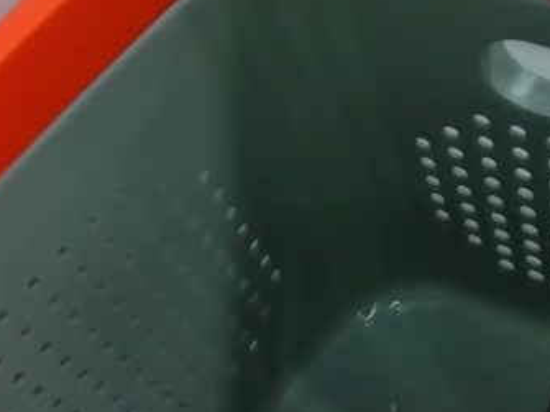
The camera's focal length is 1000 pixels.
Would you say pixel <291, 202> or pixel <539, 43> is farther from the camera?

pixel <291, 202>

Would you say pixel <256, 191> or pixel <270, 379> is farther from the camera?

pixel <270, 379>

From this vantage point, how far off is pixel <521, 228>? Roughly is fine.

302 millimeters

Depth reading at pixel <339, 256>? Roughly is fine.

345 millimeters

what is distance of pixel <519, 370> to the camera
Roughly is fine.

345 millimeters

What's the 3D distance pixel <291, 202> to pixel <519, 370>? Roughly is fine.

104 millimeters

